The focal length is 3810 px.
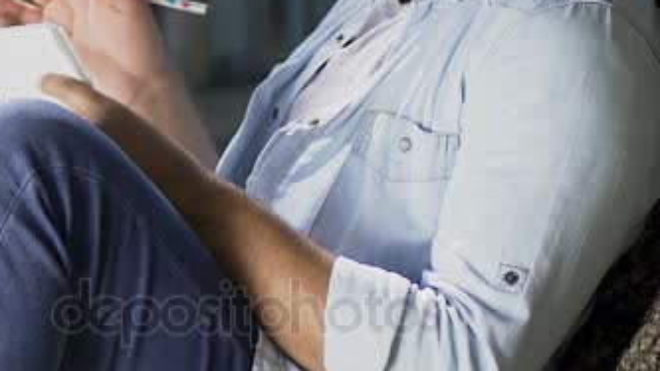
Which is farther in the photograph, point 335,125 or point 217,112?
point 217,112

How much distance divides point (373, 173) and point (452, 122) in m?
0.22

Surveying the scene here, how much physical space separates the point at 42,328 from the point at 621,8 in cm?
84

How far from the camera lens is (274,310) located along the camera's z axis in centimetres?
479

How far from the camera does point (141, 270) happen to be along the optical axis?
470 cm

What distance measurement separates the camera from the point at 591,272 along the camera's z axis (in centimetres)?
461

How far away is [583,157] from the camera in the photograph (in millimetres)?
4515

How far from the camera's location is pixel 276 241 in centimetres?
476

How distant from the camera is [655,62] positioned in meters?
4.74

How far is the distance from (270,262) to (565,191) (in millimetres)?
442

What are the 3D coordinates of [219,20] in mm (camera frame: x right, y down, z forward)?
(-806, -1195, 27646)

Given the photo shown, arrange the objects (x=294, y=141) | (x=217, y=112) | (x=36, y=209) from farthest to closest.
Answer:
1. (x=217, y=112)
2. (x=294, y=141)
3. (x=36, y=209)

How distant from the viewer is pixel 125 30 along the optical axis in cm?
604

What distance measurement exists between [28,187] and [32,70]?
0.49 meters

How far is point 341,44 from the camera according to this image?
231 inches

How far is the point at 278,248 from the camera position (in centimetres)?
475

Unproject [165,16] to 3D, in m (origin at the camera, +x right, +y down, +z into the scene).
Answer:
(-1.16, -1.18, 26.75)

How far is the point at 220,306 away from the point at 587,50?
574 millimetres

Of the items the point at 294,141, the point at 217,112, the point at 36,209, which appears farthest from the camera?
the point at 217,112

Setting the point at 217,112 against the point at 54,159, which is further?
the point at 217,112

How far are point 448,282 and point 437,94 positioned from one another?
43 centimetres

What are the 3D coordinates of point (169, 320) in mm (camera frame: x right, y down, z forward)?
(-199, 167, 4715)

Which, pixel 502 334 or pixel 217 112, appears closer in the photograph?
pixel 502 334
